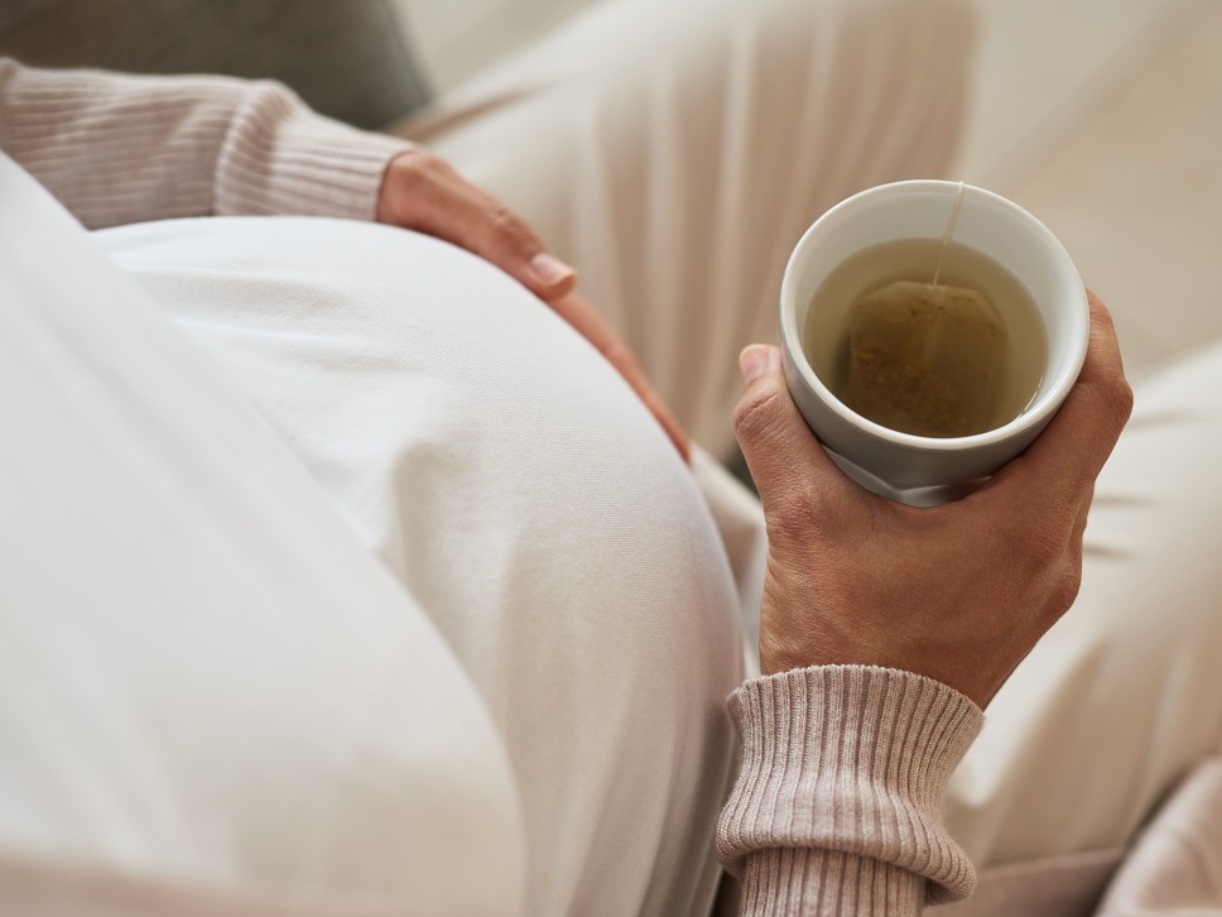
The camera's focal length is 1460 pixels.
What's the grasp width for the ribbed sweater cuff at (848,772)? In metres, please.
0.057 metres.
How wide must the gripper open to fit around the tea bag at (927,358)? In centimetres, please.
4.8 centimetres.
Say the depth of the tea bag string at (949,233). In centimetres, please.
40.2 centimetres.
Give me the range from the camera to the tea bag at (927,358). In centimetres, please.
41.2 centimetres.
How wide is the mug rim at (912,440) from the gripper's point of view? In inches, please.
3.2 inches.
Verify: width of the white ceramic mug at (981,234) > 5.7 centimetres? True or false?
True.
